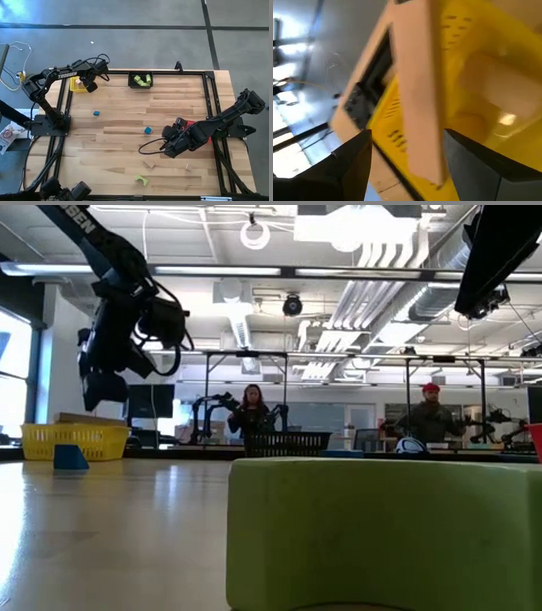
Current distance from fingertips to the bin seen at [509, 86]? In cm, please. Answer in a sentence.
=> From the end effector fingertips to the bin seen at [509, 86] it is 8.5cm.
